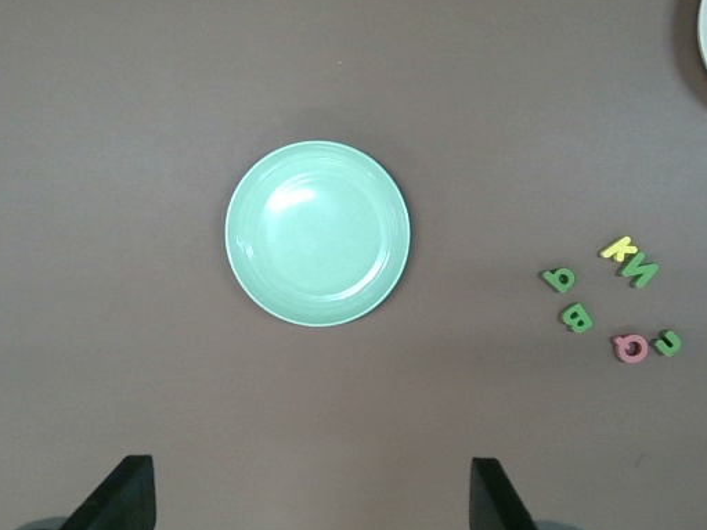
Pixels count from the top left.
Planning a pinch grasp on the green plate at pixel <318, 220>: how wide is it in centimetres?
19.8 cm

depth of the green plate at pixel <318, 220>
Use centimetres.
59.7 cm

